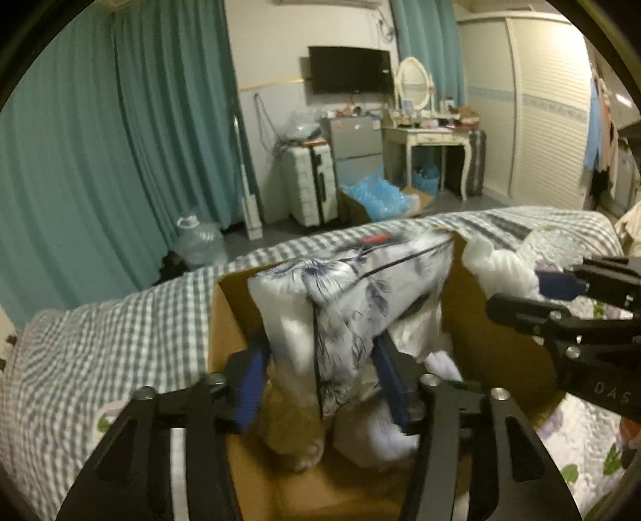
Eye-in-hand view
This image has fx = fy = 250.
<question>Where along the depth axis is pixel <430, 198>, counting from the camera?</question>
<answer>The camera is 154.0 centimeters from pixel <430, 198>.</answer>
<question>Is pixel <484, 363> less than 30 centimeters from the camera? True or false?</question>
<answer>True</answer>
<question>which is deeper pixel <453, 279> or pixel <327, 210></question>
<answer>pixel <327, 210></answer>
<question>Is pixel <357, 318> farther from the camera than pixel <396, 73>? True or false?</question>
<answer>False</answer>
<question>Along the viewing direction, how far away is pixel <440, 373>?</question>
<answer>Depth: 17.0 centimeters.</answer>
